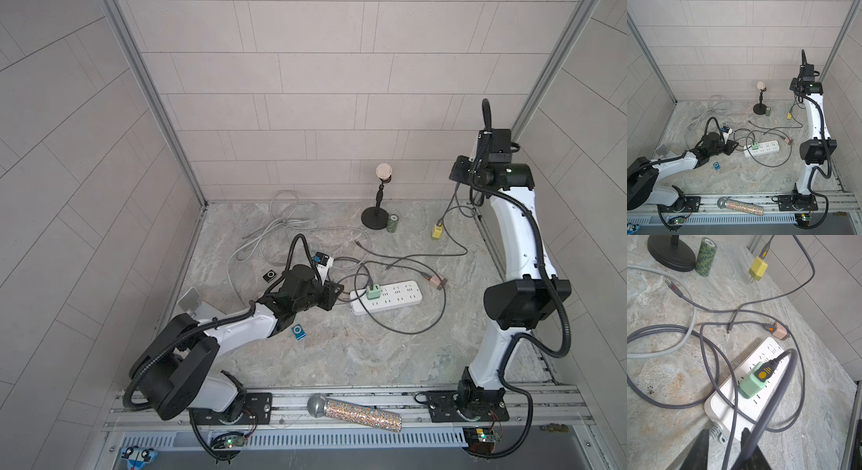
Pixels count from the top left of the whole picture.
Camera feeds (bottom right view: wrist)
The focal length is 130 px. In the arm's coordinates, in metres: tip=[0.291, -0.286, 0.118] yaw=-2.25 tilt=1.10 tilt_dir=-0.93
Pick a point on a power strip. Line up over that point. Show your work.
Power strip: pixel (719, 408)
Going straight down, the gripper lands at: (725, 432)
Offset right in the image ≈ 0.027 m (as if seen from straight overhead; perspective puts the point's pixel left of the landing spot)
Offset up in the image ≈ 0.035 m
Image right, in the arm's axes = (cos(yaw), sin(yaw)) = (cos(-2.25), sin(-2.25)) = (-0.628, -0.778)
Image up, in the arm's axes = (-sin(yaw), cos(yaw)) = (0.778, -0.628)
Move = offset right × image right + offset up × image up = 0.027 × (-0.628, -0.778) + 0.035 × (0.778, -0.628) = (0.010, -0.043) m
New position = tip + move = (0.291, -0.286) + (0.010, -0.043) = (0.301, -0.329) m
Length of the move = √(0.010² + (-0.043)²) = 0.044 m
Already lined up (within 0.02 m)? 0.044 ≥ 0.02, so no
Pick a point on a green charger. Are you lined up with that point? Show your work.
Green charger: pixel (750, 383)
Going straight down, the gripper lands at: (725, 432)
Offset right in the image ≈ 0.059 m
Offset up in the image ≈ 0.062 m
Image right, in the arm's axes = (cos(yaw), sin(yaw)) = (cos(-2.25), sin(-2.25)) = (-0.628, -0.778)
Image up, in the arm's axes = (-sin(yaw), cos(yaw)) = (0.778, -0.628)
Move = offset right × image right + offset up × image up = 0.059 × (-0.628, -0.778) + 0.062 × (0.778, -0.628) = (0.011, -0.085) m
New position = tip + move = (0.291, -0.286) + (0.011, -0.085) = (0.302, -0.371) m
Length of the move = √(0.011² + (-0.085)²) = 0.086 m
Lined up (within 0.02 m)? 0.086 ≥ 0.02, so no
